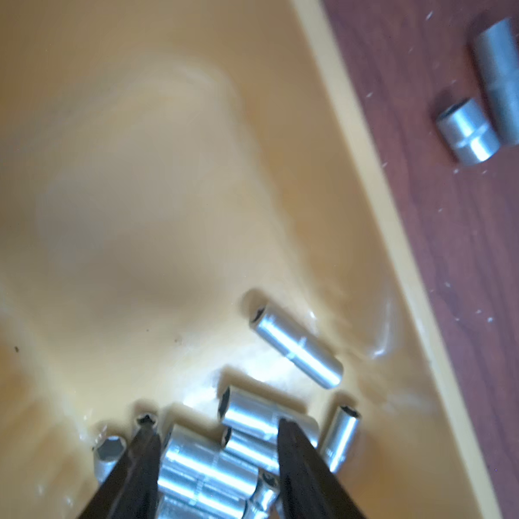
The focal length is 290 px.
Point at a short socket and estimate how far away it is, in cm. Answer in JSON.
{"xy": [466, 128], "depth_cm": 12.3}
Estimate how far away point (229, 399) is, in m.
0.141
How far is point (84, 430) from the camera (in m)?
0.150
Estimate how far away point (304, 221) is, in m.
0.132
